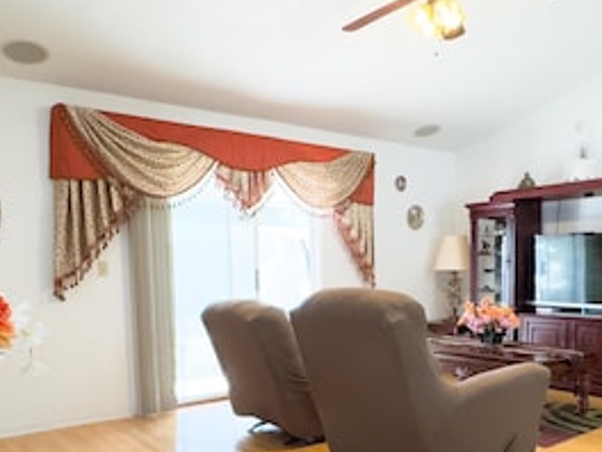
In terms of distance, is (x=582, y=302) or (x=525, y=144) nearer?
(x=582, y=302)

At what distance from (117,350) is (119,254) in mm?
702

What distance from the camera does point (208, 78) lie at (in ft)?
14.6

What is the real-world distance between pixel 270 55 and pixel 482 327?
2384 mm

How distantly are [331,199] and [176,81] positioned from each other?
168 cm

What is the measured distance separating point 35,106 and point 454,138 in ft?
12.5

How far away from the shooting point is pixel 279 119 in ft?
17.4

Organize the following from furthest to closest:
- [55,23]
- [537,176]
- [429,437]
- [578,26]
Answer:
[537,176], [578,26], [55,23], [429,437]

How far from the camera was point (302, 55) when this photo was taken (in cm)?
433

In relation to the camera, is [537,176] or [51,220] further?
[537,176]

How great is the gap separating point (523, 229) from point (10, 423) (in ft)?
14.3

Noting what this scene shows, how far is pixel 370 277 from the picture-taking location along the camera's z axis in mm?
5663

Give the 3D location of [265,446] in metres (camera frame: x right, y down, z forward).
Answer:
(-0.21, 1.36, 3.48)

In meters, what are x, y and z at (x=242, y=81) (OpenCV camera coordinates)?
(-0.39, -0.99, 4.55)

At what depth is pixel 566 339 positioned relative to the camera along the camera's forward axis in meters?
4.69

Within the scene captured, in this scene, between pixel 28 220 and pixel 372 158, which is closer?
pixel 28 220

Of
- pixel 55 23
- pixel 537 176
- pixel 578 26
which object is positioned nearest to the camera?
pixel 55 23

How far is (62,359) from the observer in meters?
4.15

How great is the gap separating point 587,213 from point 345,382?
11.6 ft

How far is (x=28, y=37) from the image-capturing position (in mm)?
3811

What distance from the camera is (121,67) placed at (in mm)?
4186

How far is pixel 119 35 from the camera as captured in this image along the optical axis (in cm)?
387

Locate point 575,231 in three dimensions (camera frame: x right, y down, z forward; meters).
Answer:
(2.42, 0.08, 5.08)
